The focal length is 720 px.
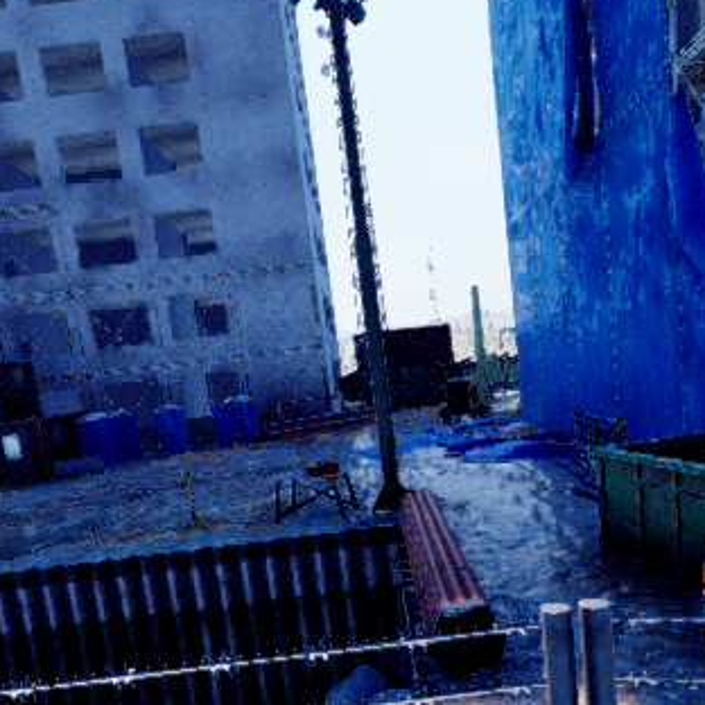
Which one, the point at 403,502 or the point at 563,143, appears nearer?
the point at 403,502

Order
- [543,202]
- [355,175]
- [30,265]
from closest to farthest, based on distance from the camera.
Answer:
1. [355,175]
2. [543,202]
3. [30,265]

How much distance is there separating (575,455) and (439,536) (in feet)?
33.4

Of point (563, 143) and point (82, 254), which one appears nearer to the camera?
point (563, 143)

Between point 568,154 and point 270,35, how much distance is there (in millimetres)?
23378

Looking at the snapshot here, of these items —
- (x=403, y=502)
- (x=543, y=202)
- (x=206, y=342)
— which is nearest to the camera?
(x=403, y=502)

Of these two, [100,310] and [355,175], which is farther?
[100,310]

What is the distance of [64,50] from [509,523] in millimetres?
36744

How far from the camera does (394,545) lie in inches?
558

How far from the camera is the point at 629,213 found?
54.9ft

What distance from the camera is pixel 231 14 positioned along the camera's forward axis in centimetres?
3857

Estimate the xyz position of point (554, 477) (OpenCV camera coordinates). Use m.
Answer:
(4.96, 3.11, 17.12)

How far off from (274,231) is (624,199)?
23663 millimetres

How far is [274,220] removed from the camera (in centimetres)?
3831

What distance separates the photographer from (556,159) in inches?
815

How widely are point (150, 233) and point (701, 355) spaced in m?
30.5

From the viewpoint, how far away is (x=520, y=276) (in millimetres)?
28354

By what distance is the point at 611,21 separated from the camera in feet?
56.6

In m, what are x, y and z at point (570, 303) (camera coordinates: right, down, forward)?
(6.56, -1.29, 21.87)

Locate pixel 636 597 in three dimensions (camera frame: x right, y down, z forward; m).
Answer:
(3.54, 3.05, 8.41)

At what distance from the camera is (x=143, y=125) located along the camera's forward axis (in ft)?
126

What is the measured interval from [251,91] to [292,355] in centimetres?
1270

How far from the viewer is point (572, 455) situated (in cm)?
1932
